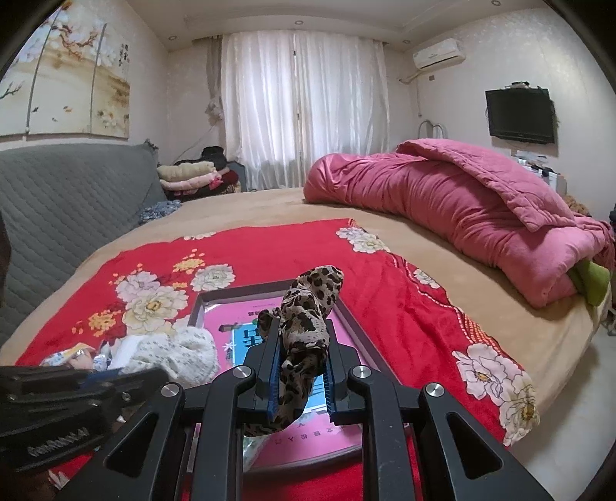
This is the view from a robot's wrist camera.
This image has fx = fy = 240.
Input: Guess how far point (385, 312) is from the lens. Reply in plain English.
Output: It's roughly 35.2 cm from the lens.
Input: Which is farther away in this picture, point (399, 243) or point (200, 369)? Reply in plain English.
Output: The more distant is point (399, 243).
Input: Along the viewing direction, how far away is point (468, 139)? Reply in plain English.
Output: 191.9 cm, roughly.
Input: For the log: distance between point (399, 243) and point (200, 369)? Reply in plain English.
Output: Straight line: 63.5 cm.
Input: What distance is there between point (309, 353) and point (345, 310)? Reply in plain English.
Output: ~25.5 cm
